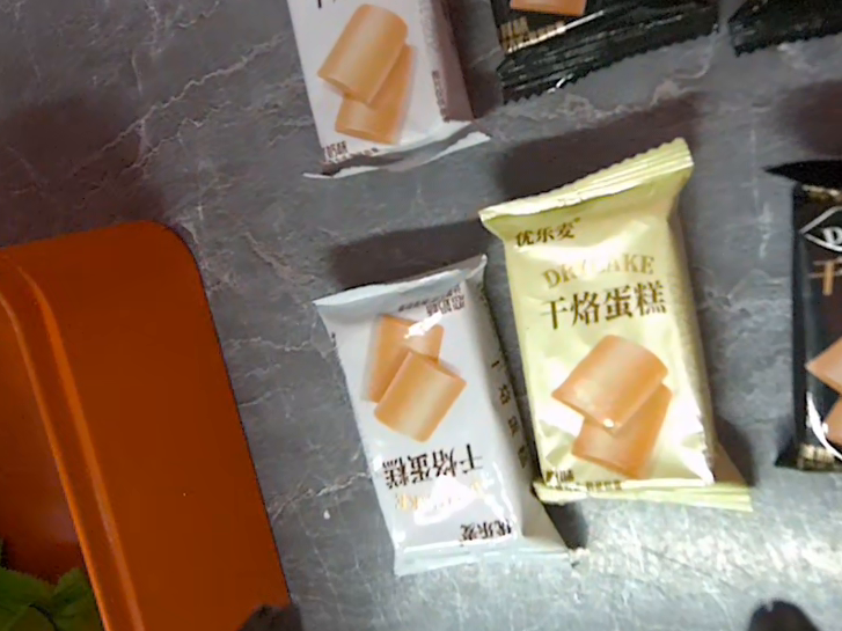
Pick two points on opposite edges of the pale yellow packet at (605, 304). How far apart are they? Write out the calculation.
Physical span: about 7.5 cm
Edge pixels: (584, 178), (640, 499)
Apparent span = sqrt((640 - 584)^2 + (499 - 178)^2) = 326 px
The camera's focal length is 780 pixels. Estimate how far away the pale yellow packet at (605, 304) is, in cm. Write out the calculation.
Distance = focal length * physical span / apparent span = 780 * 7.5 / 326 = 17.9 cm
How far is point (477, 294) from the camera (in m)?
0.208
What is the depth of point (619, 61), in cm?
19.5
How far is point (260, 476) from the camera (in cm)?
25.6
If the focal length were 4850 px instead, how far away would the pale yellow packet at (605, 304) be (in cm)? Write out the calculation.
Distance = focal length * physical span / apparent span = 4850 * 7.5 / 326 = 111.6 cm
